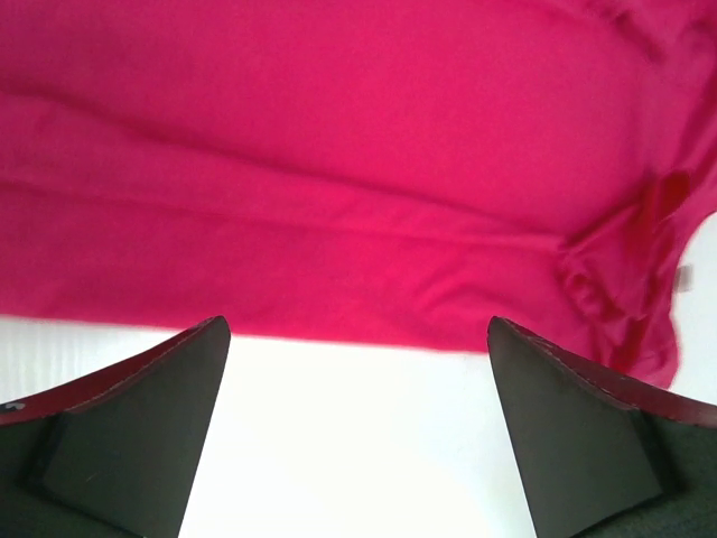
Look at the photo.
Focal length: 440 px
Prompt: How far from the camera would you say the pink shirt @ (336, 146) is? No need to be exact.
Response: The pink shirt @ (336, 146) sits about 28 cm away.

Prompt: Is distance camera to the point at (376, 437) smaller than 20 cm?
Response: no

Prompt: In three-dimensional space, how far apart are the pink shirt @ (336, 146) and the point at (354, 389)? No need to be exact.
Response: Approximately 17 cm.

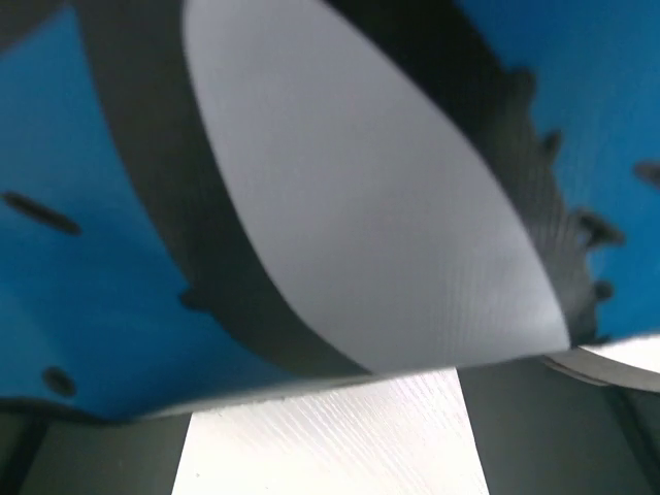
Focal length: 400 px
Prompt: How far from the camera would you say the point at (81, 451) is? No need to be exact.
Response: The point at (81, 451) sits about 7 cm away.

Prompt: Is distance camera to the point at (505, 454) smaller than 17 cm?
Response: yes

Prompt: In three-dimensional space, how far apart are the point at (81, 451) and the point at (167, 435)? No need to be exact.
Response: Approximately 4 cm.

